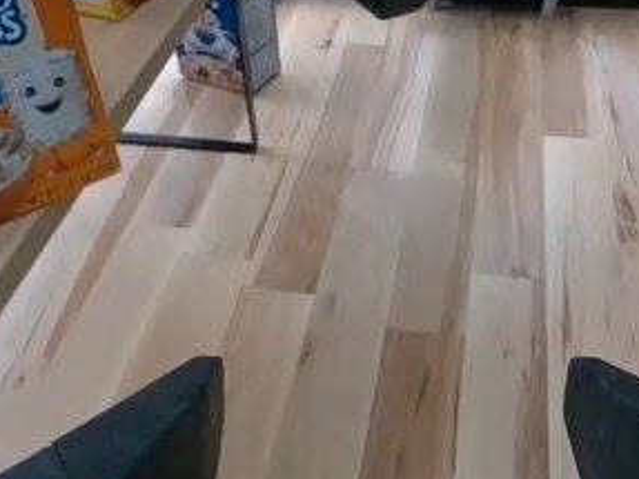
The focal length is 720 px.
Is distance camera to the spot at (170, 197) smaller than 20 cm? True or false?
False.
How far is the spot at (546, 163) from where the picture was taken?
Around 50 cm.
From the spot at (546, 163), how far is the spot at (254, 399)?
Around 27 cm.
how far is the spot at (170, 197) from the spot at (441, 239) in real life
Around 19 cm.
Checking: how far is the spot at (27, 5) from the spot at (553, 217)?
Around 34 cm.
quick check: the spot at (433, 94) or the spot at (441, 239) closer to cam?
The spot at (441, 239).
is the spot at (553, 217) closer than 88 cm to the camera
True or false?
True.
